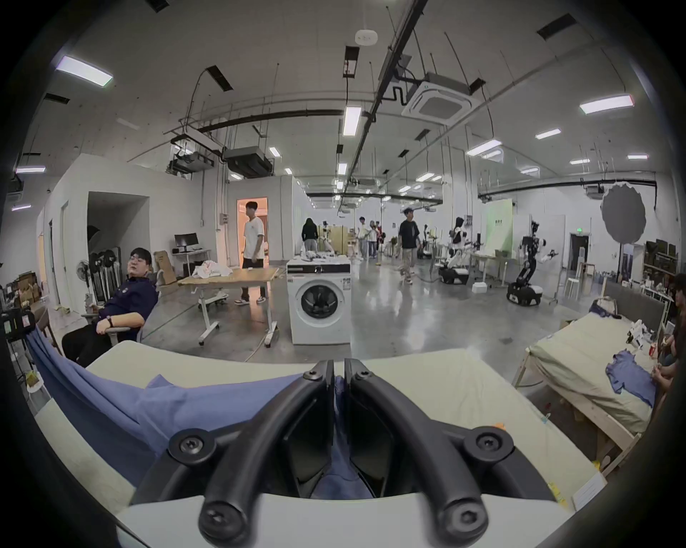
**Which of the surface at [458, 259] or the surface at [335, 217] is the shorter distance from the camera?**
The surface at [458, 259]

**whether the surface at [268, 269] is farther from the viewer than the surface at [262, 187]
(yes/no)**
No

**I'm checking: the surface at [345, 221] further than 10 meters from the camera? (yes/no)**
No

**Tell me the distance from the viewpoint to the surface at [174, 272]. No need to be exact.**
Roughly 4.6 meters

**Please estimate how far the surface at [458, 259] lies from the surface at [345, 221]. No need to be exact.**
Roughly 4.9 meters

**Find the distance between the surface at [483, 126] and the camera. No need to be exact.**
Roughly 4.8 meters

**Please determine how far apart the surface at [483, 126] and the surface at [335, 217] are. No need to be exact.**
Roughly 6.9 meters

